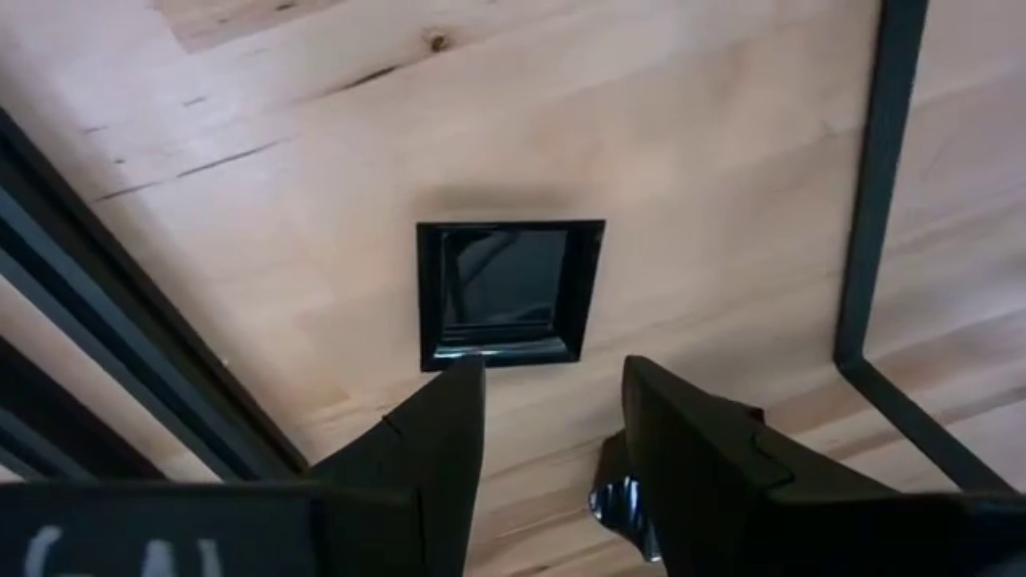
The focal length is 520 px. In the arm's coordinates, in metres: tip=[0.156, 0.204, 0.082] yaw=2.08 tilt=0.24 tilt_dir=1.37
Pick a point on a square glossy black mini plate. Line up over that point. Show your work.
Square glossy black mini plate: pixel (504, 271)
Where the gripper would land: (502, 233)
Error right in the picture ~ 0.001 m
Error up in the picture ~ -0.017 m
Picture right, in the arm's axes = (cos(yaw), sin(yaw)) = (cos(2.08), sin(2.08)) = (-0.487, 0.873)
Picture up, in the arm's axes = (-sin(yaw), cos(yaw)) = (-0.873, -0.487)
Move = error right * picture right + error up * picture up = 0.001 * (-0.487, 0.873) + (-0.017) * (-0.873, -0.487) = (0.014, 0.009) m
New position = tip + move = (0.156, 0.204) + (0.014, 0.009) = (0.170, 0.213) m
Distance to move = sqrt(0.014**2 + 0.009**2) = 0.017 m
Lined up before the move (within 0.02 m)? 0.017 < 0.02, so yes
